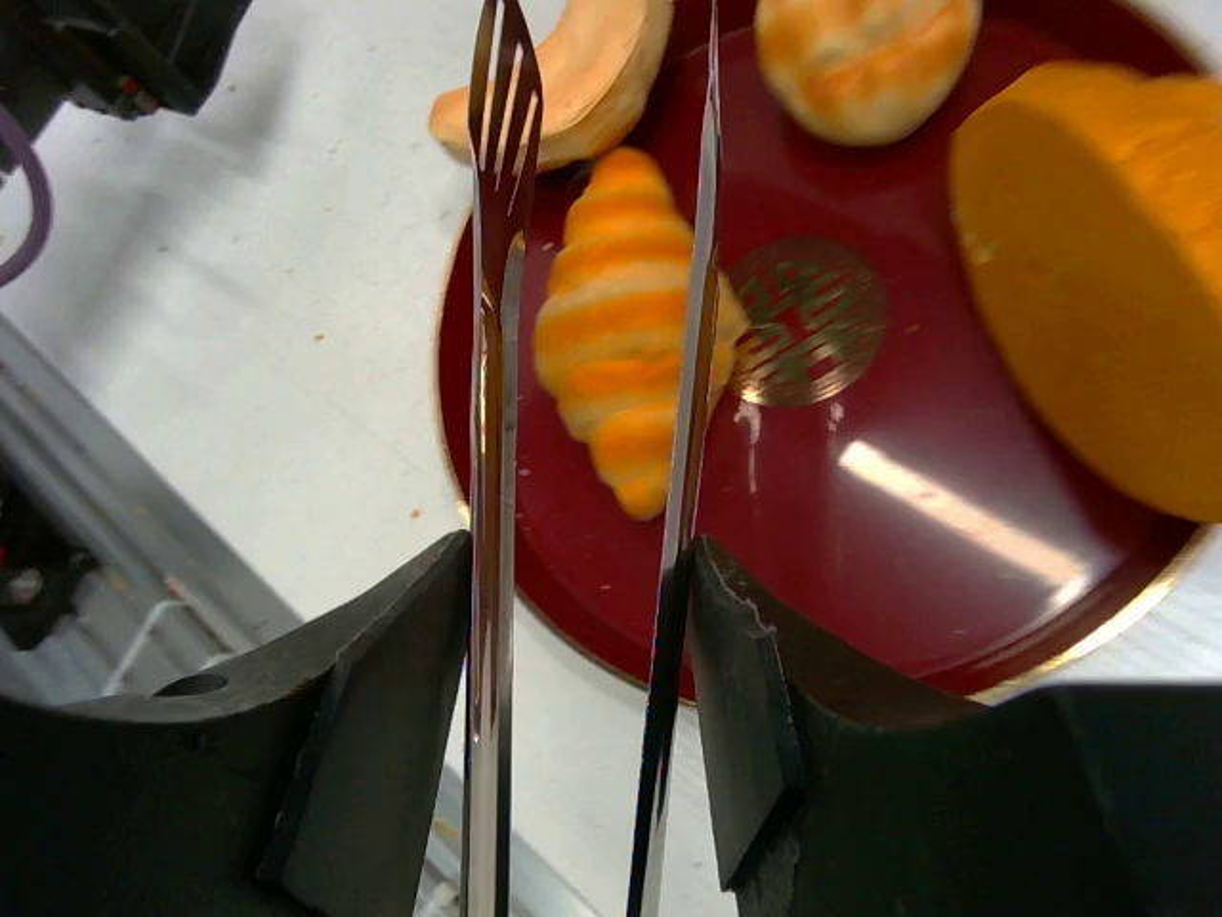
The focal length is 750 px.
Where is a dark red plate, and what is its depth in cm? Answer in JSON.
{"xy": [917, 554], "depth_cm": 26.4}
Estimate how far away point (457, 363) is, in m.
0.335
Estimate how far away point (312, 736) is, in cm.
7.0
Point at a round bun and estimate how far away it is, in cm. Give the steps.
Location: (863, 58)
Endpoints: (762, 73), (961, 73)
Size in the image = 961 − 762 = 199 px
Physical size ≈ 7.1 cm
Distance from the camera = focal length × physical size / size in the image = 750 × 7.1 / 199 = 26.8 cm
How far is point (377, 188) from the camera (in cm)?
39.6
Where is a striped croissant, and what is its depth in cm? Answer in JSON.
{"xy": [621, 352], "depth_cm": 27.0}
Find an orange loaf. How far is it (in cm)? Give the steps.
Location: (1098, 268)
Endpoints: (1085, 63), (1085, 463)
Size in the image = 463 − 63 = 400 px
Physical size ≈ 11.5 cm
Distance from the camera = focal length × physical size / size in the image = 750 × 11.5 / 400 = 21.6 cm
